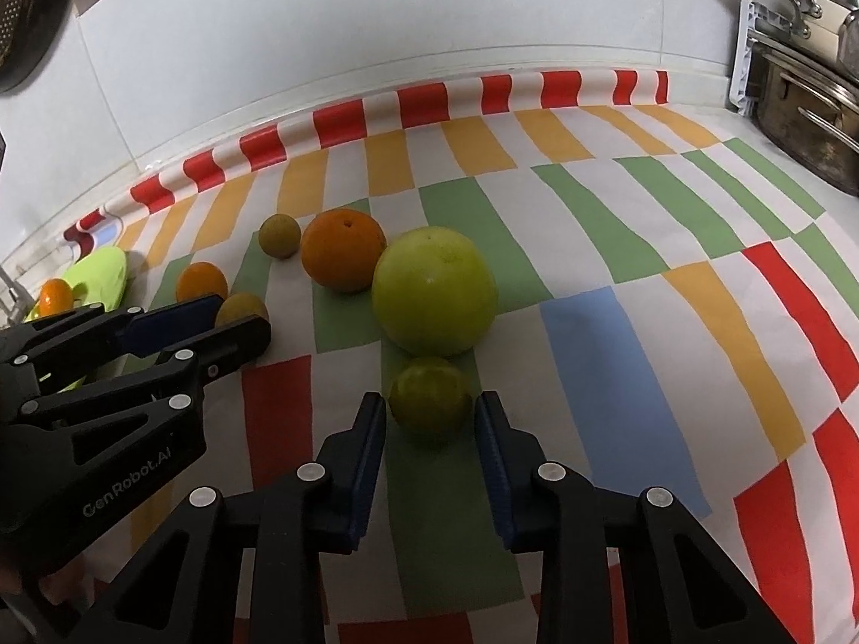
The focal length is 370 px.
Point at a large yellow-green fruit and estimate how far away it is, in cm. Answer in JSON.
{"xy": [432, 289], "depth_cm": 12.5}
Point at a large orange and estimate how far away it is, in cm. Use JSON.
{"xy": [342, 246], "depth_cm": 15.9}
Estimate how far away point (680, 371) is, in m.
0.125
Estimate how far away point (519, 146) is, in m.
0.259
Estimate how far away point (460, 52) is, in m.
0.282
